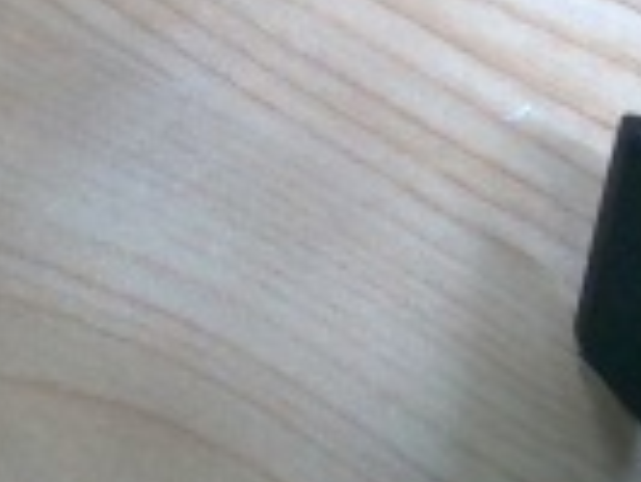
Is the spot at pixel <580, 344> more than 20 cm from where the picture was taken? Return a boolean.
false
I wonder if the spot at pixel <354, 132> is further away from the camera than the spot at pixel <619, 354>. Return a boolean.
true
At what distance from the camera does the spot at pixel <267, 238> appear, in centimetres? Round it. Digits only.
11
Estimate the camera's range to the spot at pixel <503, 421>. Answer in centimetres. Round it. Digits only.
11
Now find how far the spot at pixel <537, 267> is from the spot at pixel <619, 354>. Answer in centimetres. Round it. Digits only.
2
Estimate how far the spot at pixel <412, 151> lies from the spot at pixel <503, 421> in the physical scene. Answer in centimetres. Round it. Digits only.
3
Could you estimate how far the spot at pixel <412, 151> is from the camera, in centimetres? Round it. Digits only.
11
